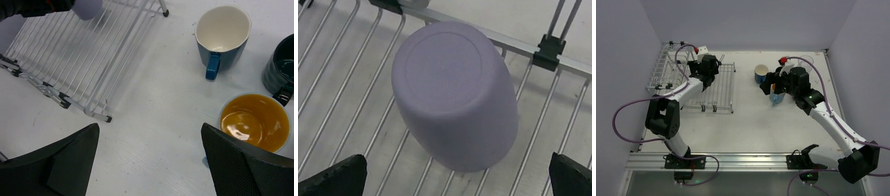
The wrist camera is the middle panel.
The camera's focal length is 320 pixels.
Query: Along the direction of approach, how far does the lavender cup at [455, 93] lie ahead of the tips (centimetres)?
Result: approximately 2.6cm
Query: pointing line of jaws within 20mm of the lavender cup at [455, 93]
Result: nope
